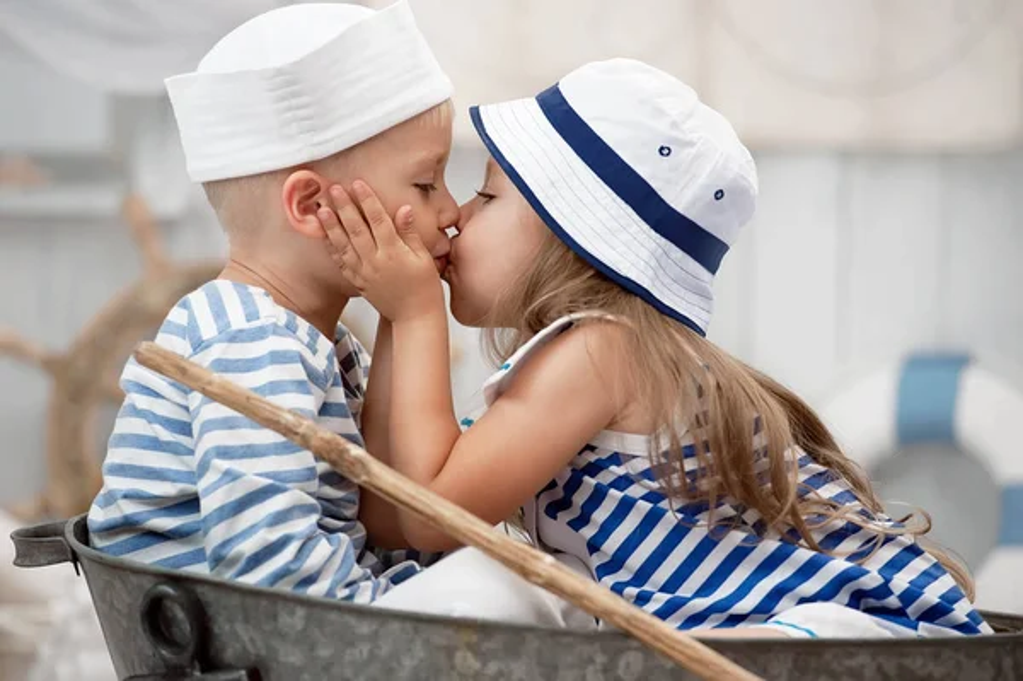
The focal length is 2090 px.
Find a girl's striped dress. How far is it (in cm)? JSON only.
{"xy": [723, 558], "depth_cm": 152.4}
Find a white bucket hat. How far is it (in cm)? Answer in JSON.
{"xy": [631, 180], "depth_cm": 155.2}
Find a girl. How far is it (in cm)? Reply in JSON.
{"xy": [626, 372], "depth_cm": 152.1}
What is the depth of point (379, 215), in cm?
153.5
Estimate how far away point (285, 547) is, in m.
1.398
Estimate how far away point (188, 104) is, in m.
1.540
